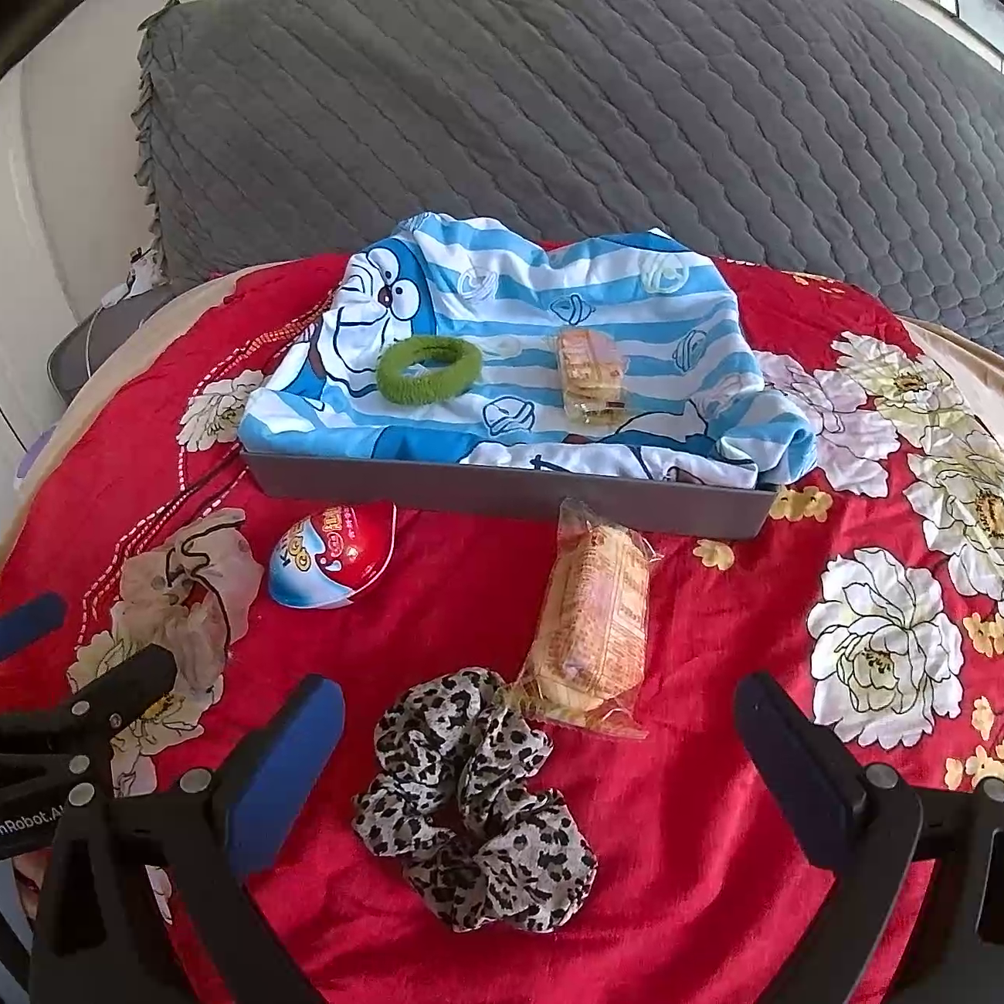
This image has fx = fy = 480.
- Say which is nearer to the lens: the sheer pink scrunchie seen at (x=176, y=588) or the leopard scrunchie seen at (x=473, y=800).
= leopard scrunchie
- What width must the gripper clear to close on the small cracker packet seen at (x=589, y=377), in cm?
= 3.7
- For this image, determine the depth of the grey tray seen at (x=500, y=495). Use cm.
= 23.7
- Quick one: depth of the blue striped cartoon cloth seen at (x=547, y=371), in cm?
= 31.7
